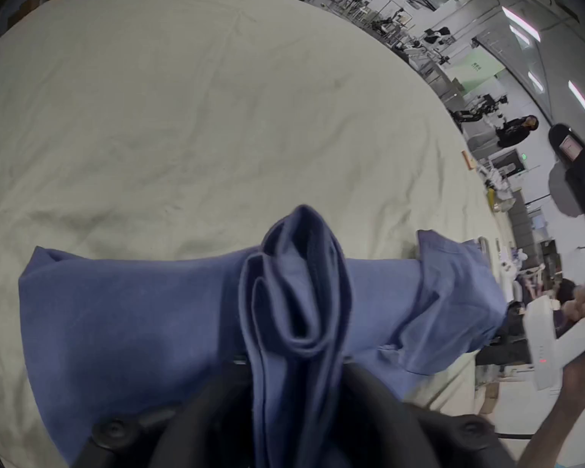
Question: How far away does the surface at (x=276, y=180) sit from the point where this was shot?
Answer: 155 mm.

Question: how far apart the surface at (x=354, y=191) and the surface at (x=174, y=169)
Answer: 149 mm.

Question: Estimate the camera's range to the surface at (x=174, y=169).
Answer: 121 mm.

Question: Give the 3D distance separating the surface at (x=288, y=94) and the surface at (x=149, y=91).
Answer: 130 mm.

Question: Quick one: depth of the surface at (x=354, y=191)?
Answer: 192 mm.

